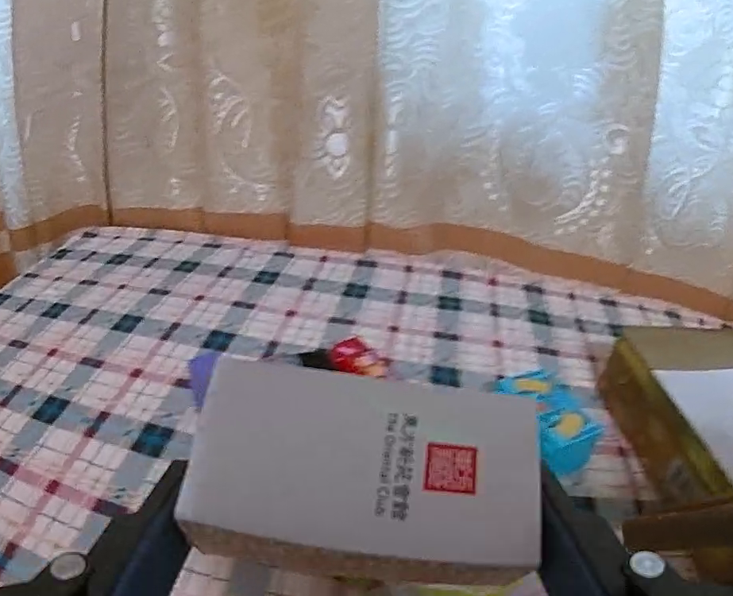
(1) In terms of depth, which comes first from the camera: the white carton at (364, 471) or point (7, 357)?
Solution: white carton at (364, 471)
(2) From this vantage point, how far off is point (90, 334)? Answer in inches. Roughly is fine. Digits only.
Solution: 13
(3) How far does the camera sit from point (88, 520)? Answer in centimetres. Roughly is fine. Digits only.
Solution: 20
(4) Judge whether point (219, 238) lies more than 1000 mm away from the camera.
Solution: No
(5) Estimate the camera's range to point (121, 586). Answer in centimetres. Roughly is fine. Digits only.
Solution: 6
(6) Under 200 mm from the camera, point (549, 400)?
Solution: No
